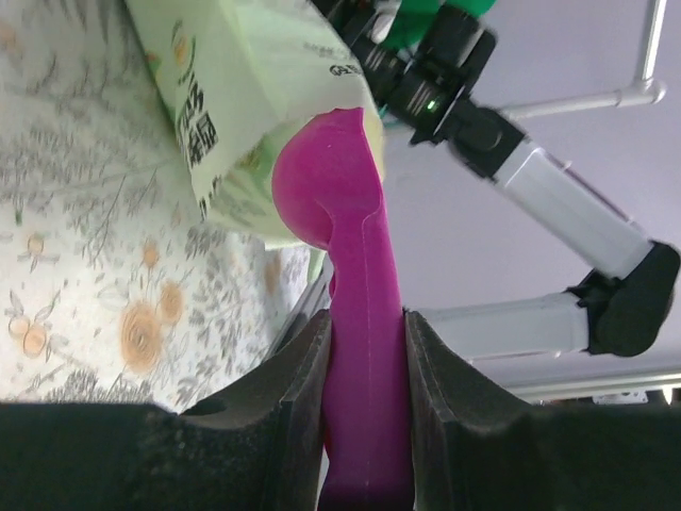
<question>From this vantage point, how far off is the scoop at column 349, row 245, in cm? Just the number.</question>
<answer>15.2</answer>
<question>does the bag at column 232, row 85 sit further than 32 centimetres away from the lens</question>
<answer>No.</answer>
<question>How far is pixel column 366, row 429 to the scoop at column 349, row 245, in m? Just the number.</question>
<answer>0.062</answer>
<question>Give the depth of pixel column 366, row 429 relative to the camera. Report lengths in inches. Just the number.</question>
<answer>4.3</answer>
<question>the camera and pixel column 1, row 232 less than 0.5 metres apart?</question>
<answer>Yes.</answer>
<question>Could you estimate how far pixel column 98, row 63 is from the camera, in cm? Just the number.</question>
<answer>27.1</answer>
